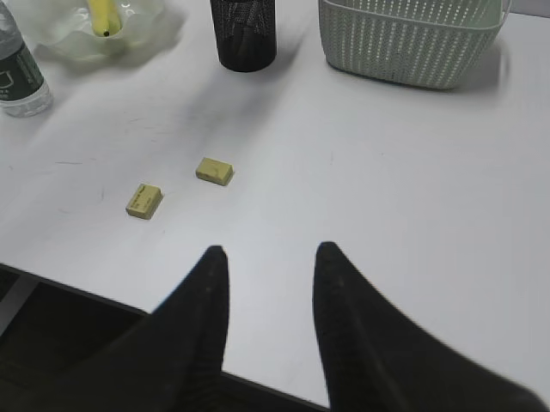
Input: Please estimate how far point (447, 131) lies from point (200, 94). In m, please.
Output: My estimate is 0.286 m.
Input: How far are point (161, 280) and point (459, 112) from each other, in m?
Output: My estimate is 0.365 m.
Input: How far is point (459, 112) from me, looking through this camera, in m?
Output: That's 0.479 m.
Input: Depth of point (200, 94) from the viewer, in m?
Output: Close to 0.510 m.
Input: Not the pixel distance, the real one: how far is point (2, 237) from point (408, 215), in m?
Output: Straight line: 0.376 m.
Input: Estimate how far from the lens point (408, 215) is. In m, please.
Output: 0.394 m.
